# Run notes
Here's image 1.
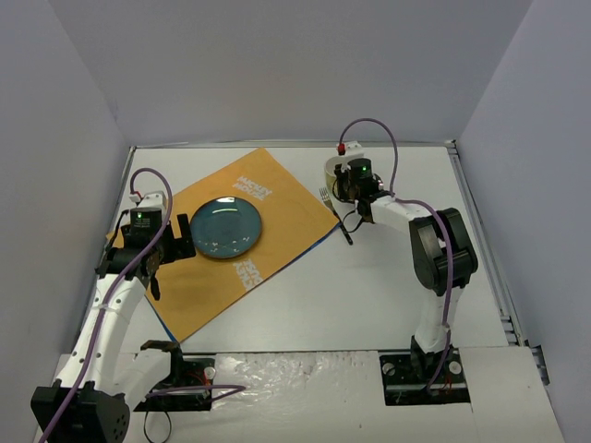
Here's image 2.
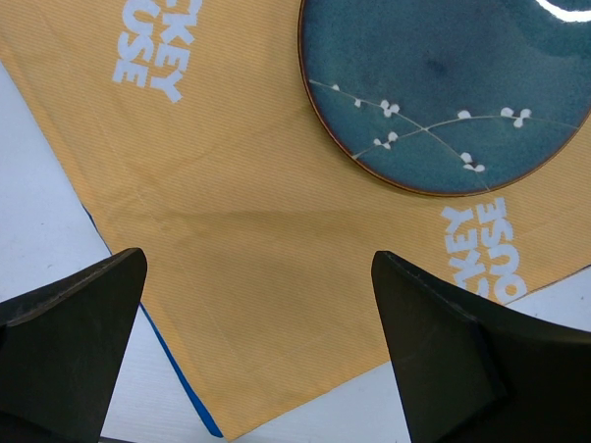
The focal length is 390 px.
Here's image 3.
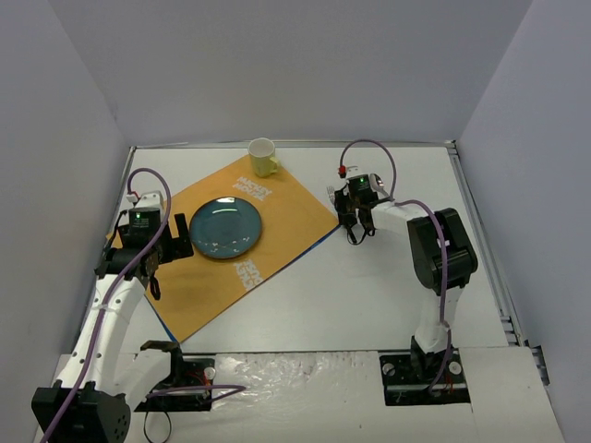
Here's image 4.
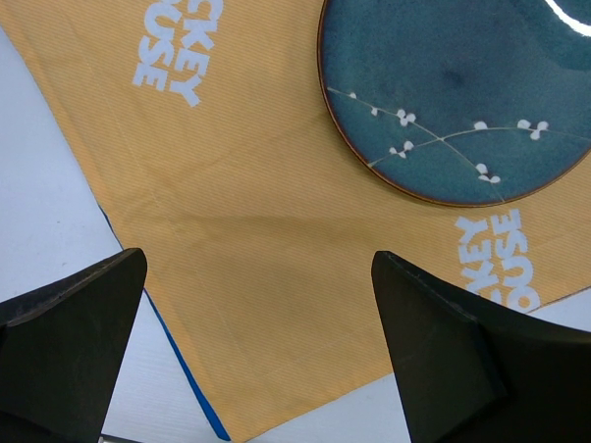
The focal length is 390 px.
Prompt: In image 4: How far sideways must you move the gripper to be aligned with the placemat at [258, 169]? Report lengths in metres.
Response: 0.006 m left

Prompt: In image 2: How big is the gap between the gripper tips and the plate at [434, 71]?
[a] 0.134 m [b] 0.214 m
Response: b

